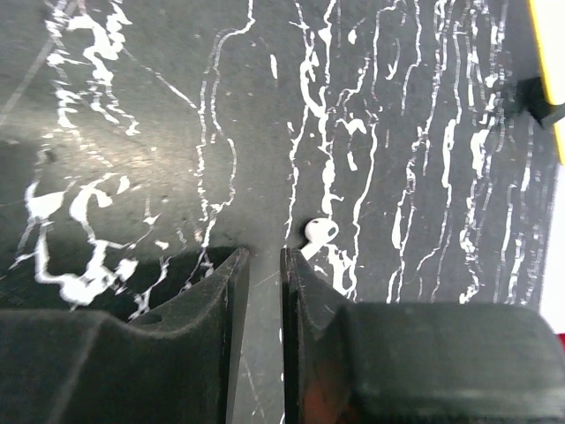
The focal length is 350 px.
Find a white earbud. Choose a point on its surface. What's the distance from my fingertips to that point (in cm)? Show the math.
Where the fingertips would meet: pixel (264, 254), depth ≈ 14.9 cm
White earbud: pixel (320, 231), depth ≈ 17.4 cm
Forward = object depth − fingertip depth = 17.4 − 14.9 = 2.5 cm
Right of the fingertips ≈ 2.7 cm
Down from the fingertips ≈ -0.8 cm
Total distance = √(forward² + right² + down²) = √(2.5² + 2.7² + (-0.8)²) = 3.8 cm
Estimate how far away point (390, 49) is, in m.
0.211
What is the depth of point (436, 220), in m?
0.263
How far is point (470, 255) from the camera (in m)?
0.308
